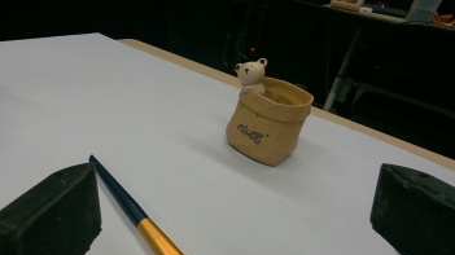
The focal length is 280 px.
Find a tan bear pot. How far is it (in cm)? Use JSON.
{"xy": [268, 121], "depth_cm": 29.1}
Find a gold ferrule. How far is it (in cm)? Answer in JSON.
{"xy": [158, 241], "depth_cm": 20.5}
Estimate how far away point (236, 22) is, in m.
1.82
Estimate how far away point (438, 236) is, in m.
0.07
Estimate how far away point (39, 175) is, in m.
0.26
